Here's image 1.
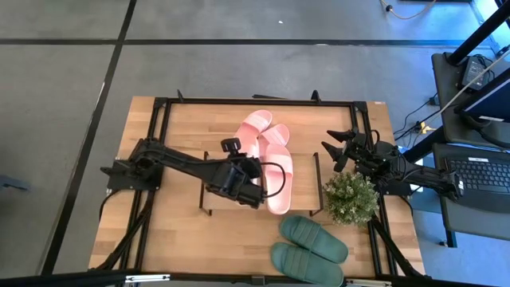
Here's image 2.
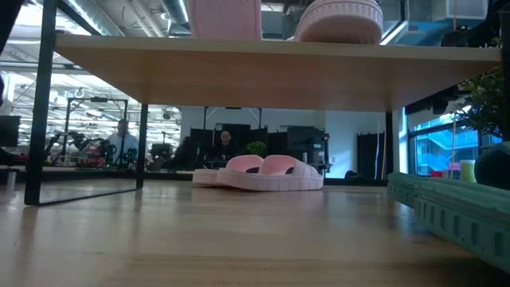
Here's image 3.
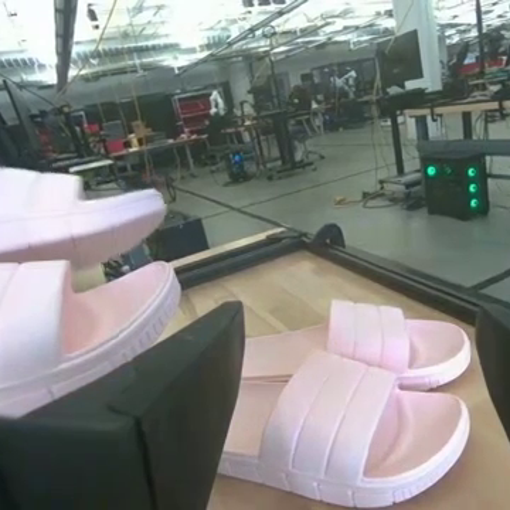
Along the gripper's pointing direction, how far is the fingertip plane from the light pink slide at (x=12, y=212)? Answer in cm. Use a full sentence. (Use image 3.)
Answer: Moving straight along its axis, the tool tip reaches the level of the light pink slide at (x=12, y=212) after 16.7 cm.
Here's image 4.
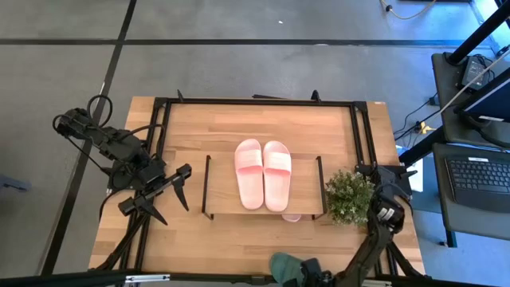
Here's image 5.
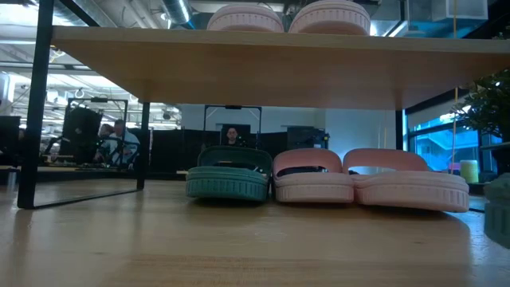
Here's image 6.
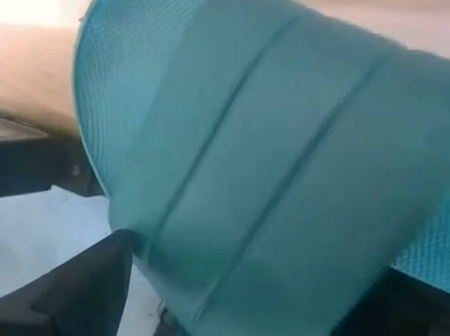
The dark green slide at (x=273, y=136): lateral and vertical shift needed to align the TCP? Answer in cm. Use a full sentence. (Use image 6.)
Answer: Aiming the tool tip at the dark green slide at (x=273, y=136) without moving forward requires 0.8 cm to the right and 3.9 cm up.
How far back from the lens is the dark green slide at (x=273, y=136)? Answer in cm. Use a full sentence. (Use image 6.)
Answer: Relative to the camera, the dark green slide at (x=273, y=136) sits at a depth of 7.7 cm.
